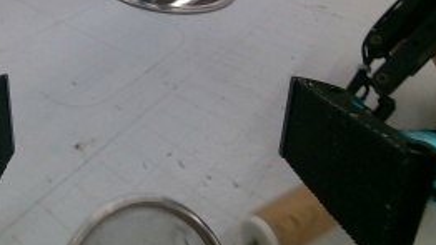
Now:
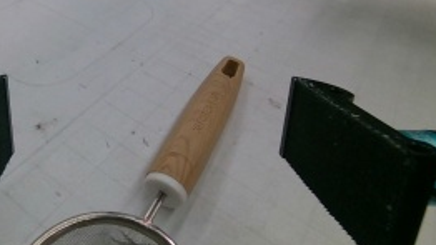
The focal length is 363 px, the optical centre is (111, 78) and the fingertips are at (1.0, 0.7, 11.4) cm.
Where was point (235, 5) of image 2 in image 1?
[265, 30]
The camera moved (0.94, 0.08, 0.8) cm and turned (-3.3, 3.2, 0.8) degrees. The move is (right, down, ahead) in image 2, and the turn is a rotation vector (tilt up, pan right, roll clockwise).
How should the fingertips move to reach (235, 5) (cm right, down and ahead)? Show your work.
In image 1: (265, 30)
Lens distortion: small
Without the rotation = (265, 30) rotated by (3.3, -3.2, -0.8) degrees = (242, 8)
Parallax in x = 242 - 235 = 7 px, too small to triangulate
Depth by eye ~ 32.6 cm
Right of the camera = (x - centre x) * depth / focal length = (235 - 111) * 32.6 / 363 = 11.1 cm
Down from the camera = (y - centre y) * depth / focal length = (5 - 78) * 32.6 / 363 = -6.6 cm
Offset = (right, down, depth) - fingertips = (11.1, -6.6, 32.6) - (1.0, 0.7, 11.4) = (10.1, -7.3, 21.2) cm
If I closed now, would that point be between the fingertips? no
